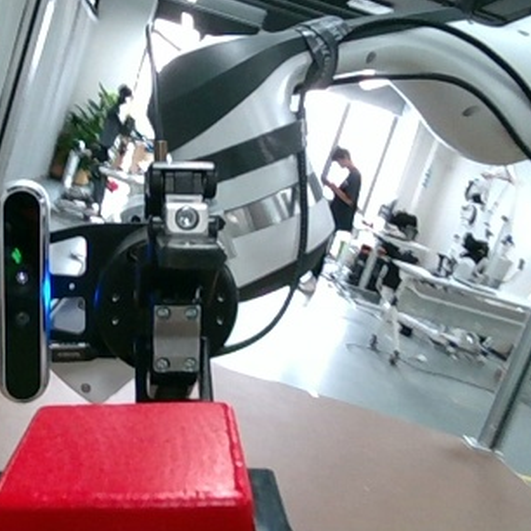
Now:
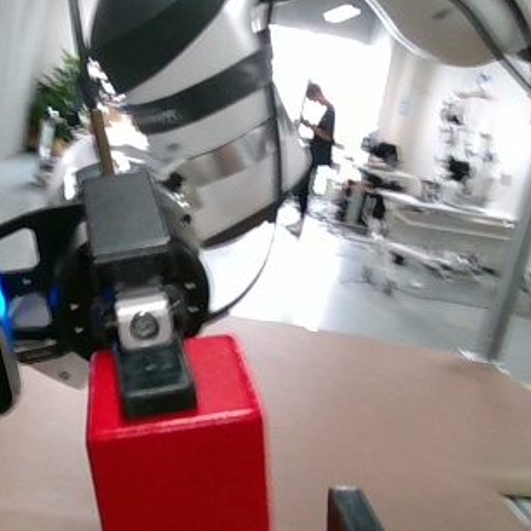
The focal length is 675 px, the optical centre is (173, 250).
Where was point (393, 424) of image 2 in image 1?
[388, 503]
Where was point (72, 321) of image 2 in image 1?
moved
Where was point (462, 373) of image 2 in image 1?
[463, 460]
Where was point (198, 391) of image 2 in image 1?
moved
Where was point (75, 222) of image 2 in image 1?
moved
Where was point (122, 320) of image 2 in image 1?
moved
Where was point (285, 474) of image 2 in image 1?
out of view
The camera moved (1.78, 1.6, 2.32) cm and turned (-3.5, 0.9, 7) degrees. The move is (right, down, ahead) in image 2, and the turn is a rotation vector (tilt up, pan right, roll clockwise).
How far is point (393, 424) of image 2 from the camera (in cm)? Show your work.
Same point in image 1: (388, 503)
Lens distortion: small
Without the rotation = (388, 503) rotated by (3.5, -0.9, -7) degrees = (398, 429)
Parallax in x = 398 − 393 = 5 px, too small to triangulate
Depth ≈ 107.3 cm
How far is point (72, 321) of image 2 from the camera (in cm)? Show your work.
Same point in image 1: it moved, so can't triangulate
Depth ≈ 34.6 cm
